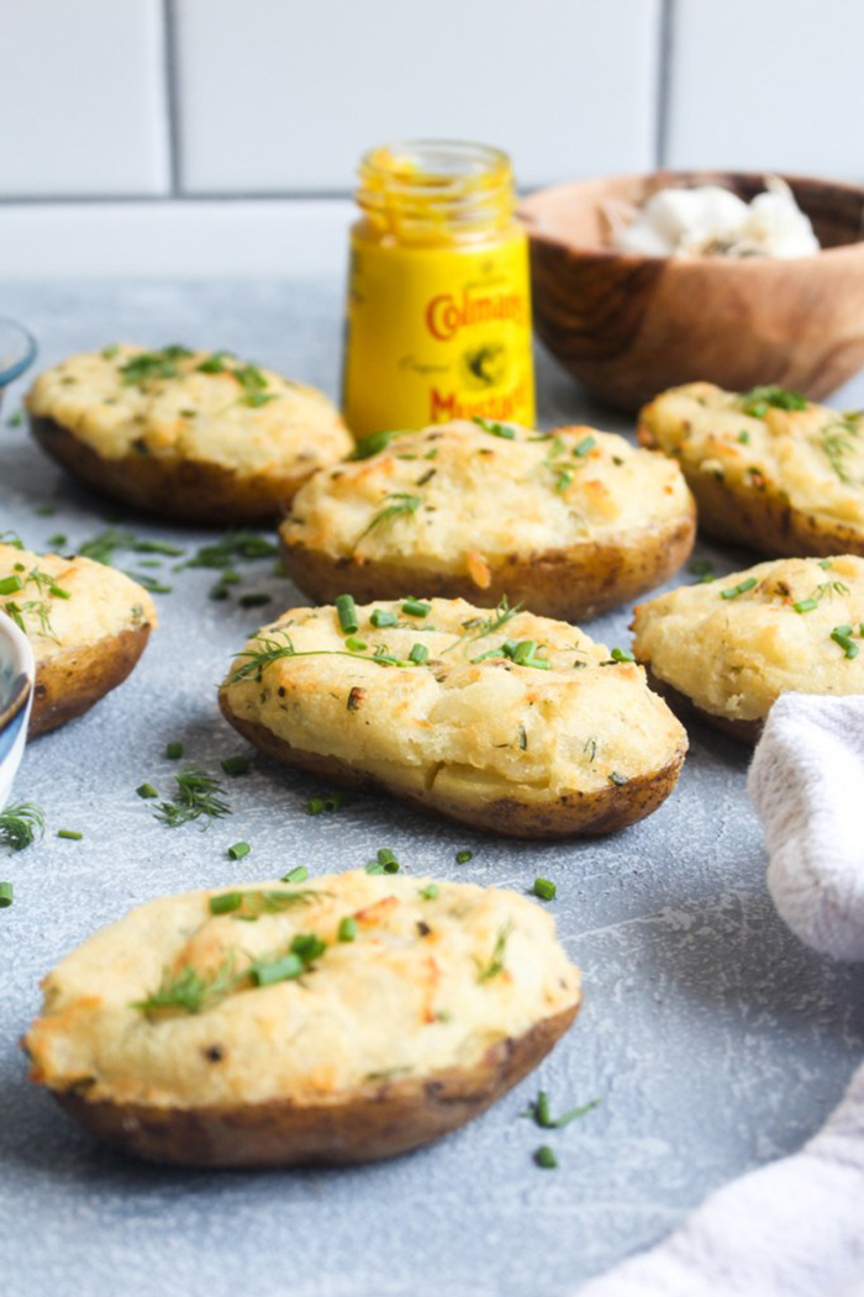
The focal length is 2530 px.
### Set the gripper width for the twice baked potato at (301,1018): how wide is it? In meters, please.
around 0.053 meters

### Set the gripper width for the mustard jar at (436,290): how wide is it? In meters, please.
around 0.058 meters

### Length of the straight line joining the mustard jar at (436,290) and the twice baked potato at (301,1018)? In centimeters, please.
around 36.5 centimeters

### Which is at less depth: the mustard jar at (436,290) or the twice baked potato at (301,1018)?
the twice baked potato

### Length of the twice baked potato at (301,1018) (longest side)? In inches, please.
around 4.2 inches

